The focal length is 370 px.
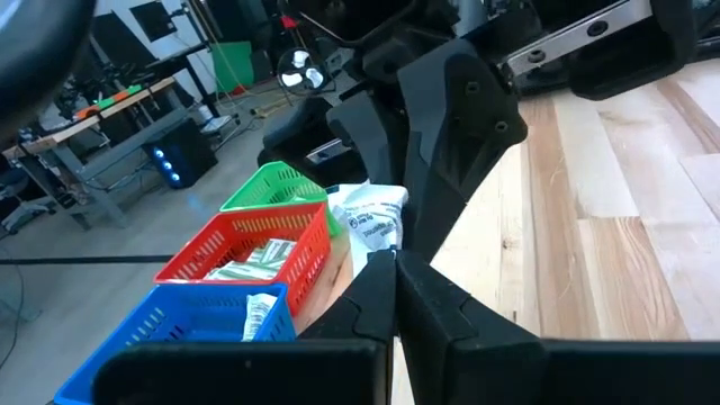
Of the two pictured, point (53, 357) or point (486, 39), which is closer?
point (486, 39)

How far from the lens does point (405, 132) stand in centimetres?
15.6

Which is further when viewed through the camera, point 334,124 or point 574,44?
point 334,124

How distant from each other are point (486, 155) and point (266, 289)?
0.659 feet

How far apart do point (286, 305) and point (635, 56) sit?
0.25 metres

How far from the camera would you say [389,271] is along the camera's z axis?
0.09 metres

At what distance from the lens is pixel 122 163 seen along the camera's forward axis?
11.065 ft

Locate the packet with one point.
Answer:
(377,248)

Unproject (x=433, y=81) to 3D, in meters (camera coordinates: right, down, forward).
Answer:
(0.027, -0.047, 0.139)

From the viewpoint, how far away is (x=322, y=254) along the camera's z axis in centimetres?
36.7

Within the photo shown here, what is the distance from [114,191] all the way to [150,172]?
378 millimetres

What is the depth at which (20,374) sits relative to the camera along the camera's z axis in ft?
6.21

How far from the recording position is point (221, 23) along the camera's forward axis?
489.8 cm

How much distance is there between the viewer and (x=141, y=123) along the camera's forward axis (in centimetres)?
347.3

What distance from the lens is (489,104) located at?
14.7 centimetres

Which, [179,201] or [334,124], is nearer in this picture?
[334,124]

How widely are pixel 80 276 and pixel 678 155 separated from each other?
331.3 centimetres

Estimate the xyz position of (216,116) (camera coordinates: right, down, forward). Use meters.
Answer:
(-1.844, -1.134, 4.594)
